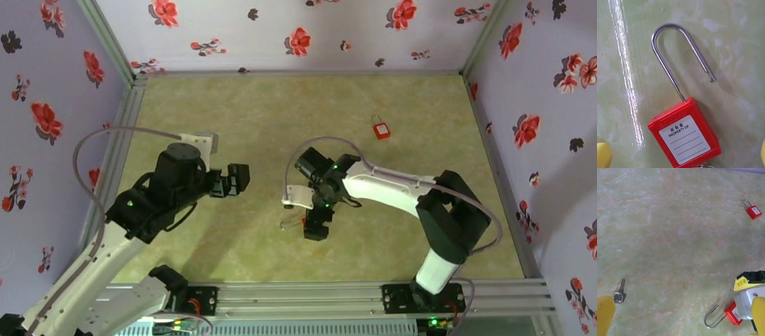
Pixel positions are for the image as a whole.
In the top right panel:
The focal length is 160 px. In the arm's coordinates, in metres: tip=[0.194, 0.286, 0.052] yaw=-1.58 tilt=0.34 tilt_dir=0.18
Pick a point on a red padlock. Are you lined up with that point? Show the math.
Red padlock: pixel (684, 140)
Going straight down, the gripper lands at: (687, 134)
Gap right in the image ≈ -0.002 m
Gap up in the image ≈ -0.005 m
Image right, in the arm's axes = (cos(yaw), sin(yaw)) = (cos(-1.58), sin(-1.58)) = (-0.009, -1.000)
Image up, in the arm's axes = (-sin(yaw), cos(yaw)) = (1.000, -0.009)
Move = gap right × image right + gap up × image up = -0.002 × (-0.009, -1.000) + (-0.005) × (1.000, -0.009) = (-0.005, 0.002) m
Target = tip + move = (0.194, 0.286) + (-0.005, 0.002) = (0.189, 0.288) m
Length of the move = √((-0.005)² + 0.002²) = 0.005 m
Lined up (within 0.02 m)? 0.005 < 0.02, so yes
